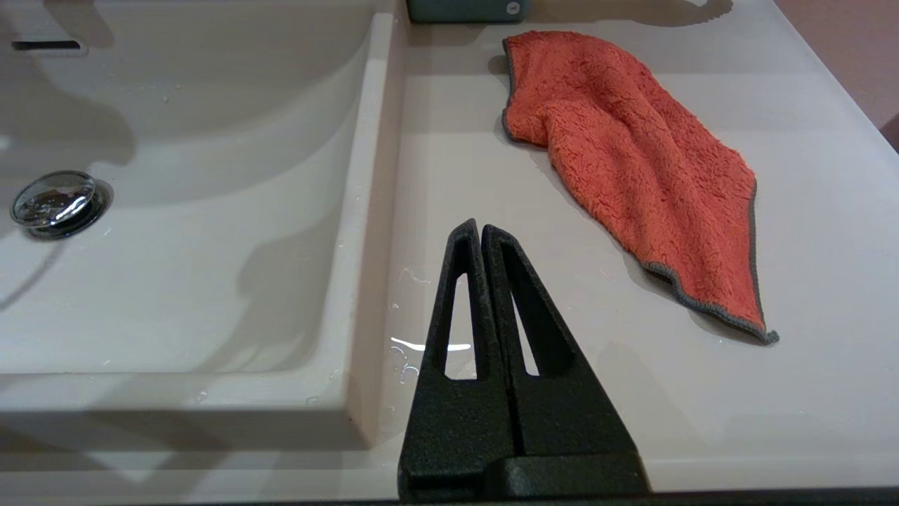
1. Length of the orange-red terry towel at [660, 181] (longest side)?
24.7 cm
